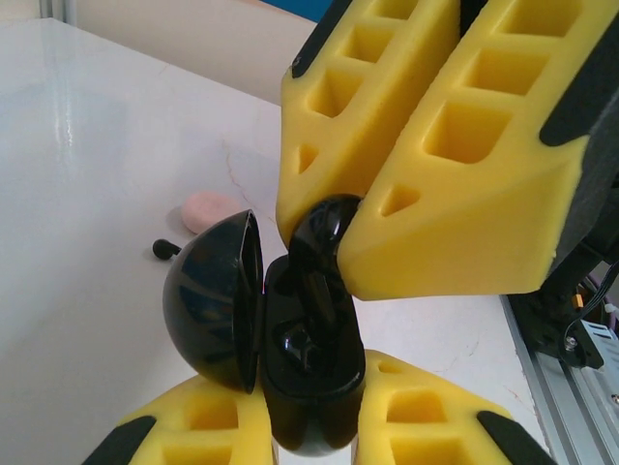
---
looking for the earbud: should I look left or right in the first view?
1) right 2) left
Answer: 2
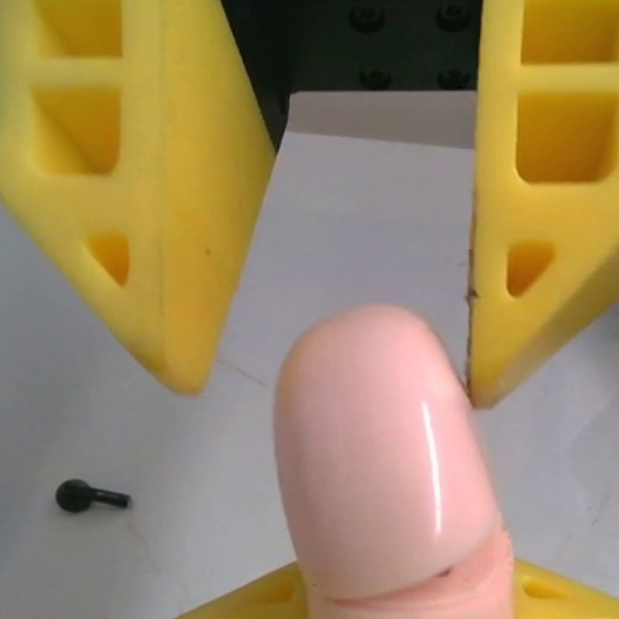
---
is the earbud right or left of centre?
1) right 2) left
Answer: 2
